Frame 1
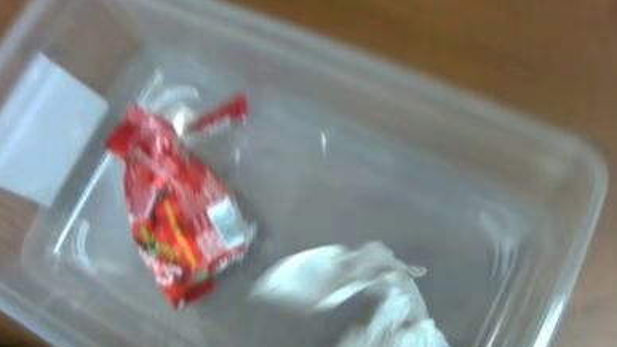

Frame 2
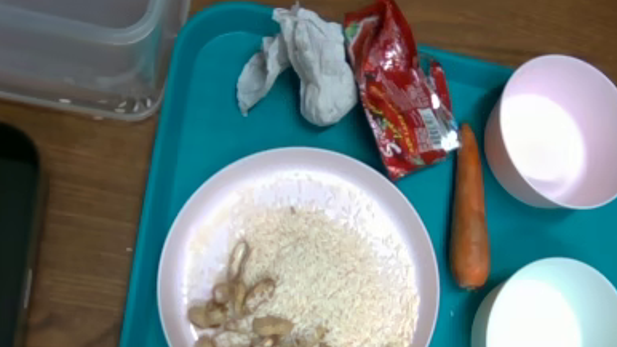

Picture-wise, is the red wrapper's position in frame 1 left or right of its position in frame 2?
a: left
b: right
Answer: a
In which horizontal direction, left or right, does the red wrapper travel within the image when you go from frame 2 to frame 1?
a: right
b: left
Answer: b
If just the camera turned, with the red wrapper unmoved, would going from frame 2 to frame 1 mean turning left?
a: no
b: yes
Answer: a
